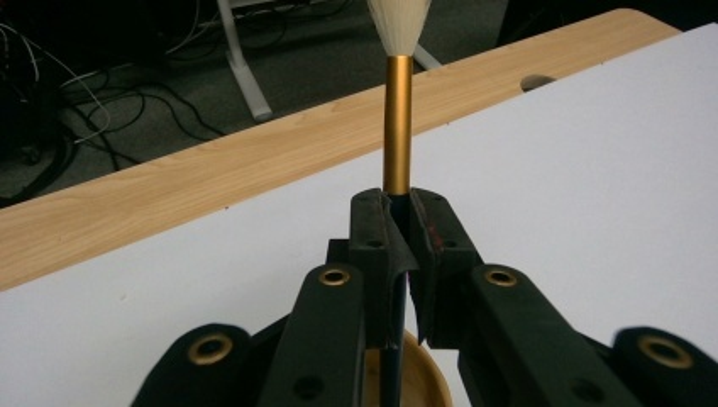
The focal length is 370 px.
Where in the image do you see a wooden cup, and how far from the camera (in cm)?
(414, 382), 12.9 cm

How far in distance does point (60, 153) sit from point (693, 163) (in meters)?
1.577

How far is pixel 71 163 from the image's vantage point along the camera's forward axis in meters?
1.201

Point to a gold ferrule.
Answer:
(398, 128)

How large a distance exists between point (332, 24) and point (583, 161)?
168.4 centimetres

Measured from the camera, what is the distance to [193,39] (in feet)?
5.268

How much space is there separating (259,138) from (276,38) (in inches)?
59.21

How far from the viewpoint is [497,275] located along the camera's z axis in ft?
0.243

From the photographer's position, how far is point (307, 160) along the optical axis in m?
0.326

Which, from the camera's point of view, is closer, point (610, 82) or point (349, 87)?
point (610, 82)

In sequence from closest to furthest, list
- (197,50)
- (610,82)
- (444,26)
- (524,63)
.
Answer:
(610,82) → (524,63) → (197,50) → (444,26)

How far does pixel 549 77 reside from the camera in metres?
0.404

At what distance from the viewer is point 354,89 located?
1.439m

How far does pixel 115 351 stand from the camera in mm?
207

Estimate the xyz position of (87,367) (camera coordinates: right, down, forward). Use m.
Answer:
(-0.150, 0.091, 0.202)

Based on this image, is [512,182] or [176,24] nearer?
[512,182]

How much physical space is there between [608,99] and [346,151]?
0.256 metres

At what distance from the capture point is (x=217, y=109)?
4.511ft

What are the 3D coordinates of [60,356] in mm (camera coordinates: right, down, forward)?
(-167, 87, 205)
